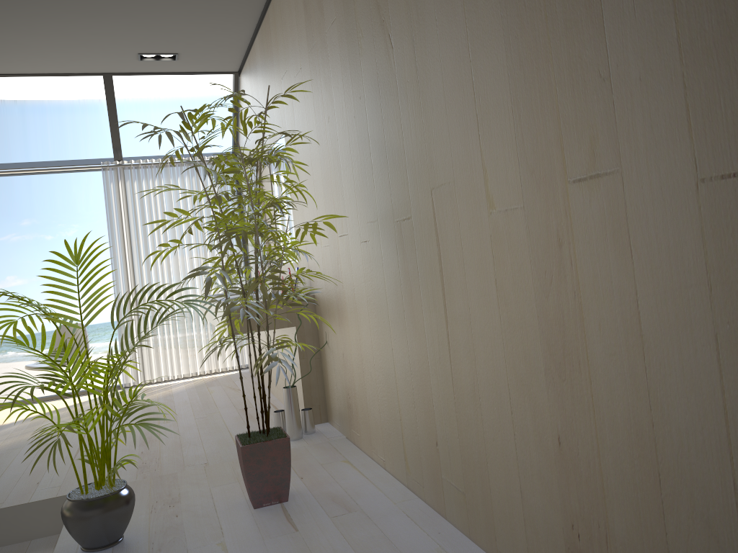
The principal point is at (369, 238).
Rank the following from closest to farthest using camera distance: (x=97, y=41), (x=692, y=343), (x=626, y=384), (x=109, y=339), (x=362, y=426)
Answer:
(x=692, y=343) < (x=626, y=384) < (x=362, y=426) < (x=97, y=41) < (x=109, y=339)

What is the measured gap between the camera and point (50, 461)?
3.65 meters

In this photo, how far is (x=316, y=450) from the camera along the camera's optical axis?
10.8 ft

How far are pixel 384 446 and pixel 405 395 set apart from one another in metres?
0.44

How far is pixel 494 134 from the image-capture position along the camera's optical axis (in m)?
1.73

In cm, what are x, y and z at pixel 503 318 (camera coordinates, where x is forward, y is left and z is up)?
(178, -37, -22)

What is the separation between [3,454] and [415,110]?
3.46 m

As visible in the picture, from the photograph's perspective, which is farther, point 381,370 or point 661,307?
point 381,370

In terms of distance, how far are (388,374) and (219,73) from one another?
12.7 feet

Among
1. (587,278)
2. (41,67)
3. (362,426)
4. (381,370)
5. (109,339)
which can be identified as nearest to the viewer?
(587,278)

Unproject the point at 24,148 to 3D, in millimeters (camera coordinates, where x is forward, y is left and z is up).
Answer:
(14951, 8082, 2101)

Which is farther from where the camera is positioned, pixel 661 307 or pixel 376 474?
pixel 376 474

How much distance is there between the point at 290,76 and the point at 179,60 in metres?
1.83

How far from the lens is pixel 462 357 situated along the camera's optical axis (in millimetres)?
2045

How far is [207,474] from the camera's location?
3.09m

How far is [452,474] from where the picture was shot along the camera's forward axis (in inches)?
86.6

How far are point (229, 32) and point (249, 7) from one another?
18.9 inches

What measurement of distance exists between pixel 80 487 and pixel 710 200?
7.54ft

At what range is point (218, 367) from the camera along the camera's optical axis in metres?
6.05

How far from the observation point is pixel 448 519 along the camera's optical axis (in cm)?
227

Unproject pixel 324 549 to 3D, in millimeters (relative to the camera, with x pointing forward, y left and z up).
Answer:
(2155, 150, -1051)

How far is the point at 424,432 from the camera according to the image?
241cm
